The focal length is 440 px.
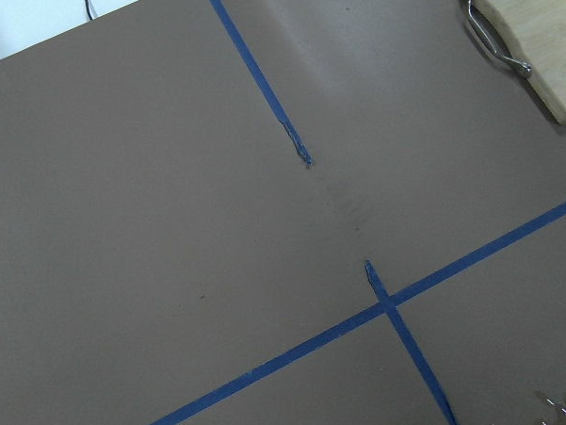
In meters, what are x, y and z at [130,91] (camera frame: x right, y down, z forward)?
(-0.156, -0.123, 0.448)

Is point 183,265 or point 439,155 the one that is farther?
point 439,155

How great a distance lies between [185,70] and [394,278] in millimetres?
294

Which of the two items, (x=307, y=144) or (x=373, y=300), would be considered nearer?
(x=373, y=300)

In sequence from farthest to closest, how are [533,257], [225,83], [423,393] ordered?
[225,83] → [533,257] → [423,393]

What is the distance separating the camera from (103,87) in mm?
450

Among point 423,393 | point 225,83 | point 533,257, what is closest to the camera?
point 423,393

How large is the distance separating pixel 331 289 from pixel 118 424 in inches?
8.45

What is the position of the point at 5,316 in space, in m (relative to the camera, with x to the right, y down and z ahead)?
(-0.250, 0.093, 0.389)

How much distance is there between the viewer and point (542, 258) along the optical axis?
1.303 ft

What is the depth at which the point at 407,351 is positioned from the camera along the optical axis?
0.377 m

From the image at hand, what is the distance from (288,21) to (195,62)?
109mm

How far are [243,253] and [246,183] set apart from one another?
69 millimetres

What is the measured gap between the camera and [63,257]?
15.86 inches

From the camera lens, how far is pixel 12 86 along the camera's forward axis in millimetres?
452

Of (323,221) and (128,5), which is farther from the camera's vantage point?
(128,5)

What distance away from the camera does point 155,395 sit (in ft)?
1.214

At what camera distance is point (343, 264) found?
398 mm

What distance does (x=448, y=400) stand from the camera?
0.367m

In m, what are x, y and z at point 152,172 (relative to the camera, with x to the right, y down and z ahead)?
(-0.127, -0.038, 0.424)

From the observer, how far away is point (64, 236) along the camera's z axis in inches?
16.08

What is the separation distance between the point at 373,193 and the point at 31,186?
0.330 m

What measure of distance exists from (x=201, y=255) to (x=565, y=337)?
328mm
